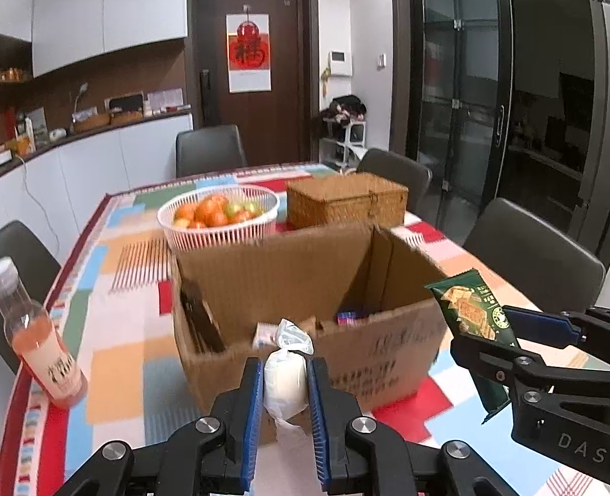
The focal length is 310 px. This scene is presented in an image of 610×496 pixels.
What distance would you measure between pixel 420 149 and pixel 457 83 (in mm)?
568

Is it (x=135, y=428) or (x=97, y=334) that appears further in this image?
(x=97, y=334)

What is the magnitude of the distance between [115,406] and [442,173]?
197.6 cm

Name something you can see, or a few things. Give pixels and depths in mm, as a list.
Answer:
- wicker box [347, 200]: 622 mm
- open cardboard box [329, 268]: 370 mm
- white wrapped snack [285, 381]: 114 mm

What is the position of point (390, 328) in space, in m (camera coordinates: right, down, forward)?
(0.066, 0.060, 0.226)

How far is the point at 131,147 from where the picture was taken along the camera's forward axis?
167.7cm

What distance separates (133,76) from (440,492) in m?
2.40

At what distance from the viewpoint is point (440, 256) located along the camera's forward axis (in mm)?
614

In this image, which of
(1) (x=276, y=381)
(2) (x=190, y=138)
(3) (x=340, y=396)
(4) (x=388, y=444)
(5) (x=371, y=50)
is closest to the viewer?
(4) (x=388, y=444)

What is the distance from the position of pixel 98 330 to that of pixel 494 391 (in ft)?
1.66

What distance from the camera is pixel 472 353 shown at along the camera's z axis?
0.14 metres

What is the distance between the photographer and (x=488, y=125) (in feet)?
4.41

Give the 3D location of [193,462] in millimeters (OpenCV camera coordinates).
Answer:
(-27, 51, 58)

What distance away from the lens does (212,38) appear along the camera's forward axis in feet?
6.34

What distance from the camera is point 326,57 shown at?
2155mm

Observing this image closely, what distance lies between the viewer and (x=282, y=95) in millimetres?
2364

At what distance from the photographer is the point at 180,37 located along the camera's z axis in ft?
4.85

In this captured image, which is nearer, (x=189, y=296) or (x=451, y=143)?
(x=189, y=296)
